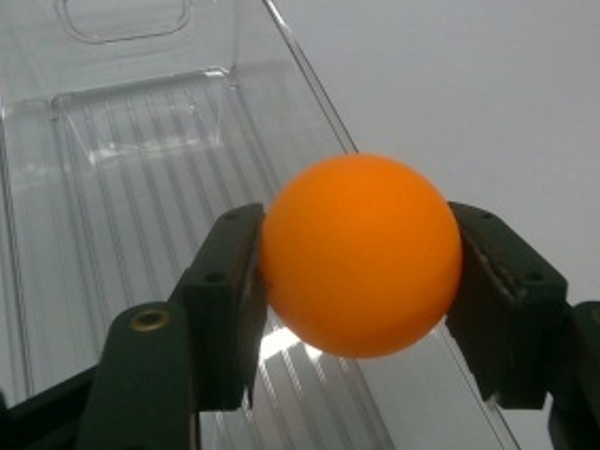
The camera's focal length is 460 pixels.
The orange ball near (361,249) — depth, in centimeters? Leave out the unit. 6.8
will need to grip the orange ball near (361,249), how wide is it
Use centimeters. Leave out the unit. 3.6
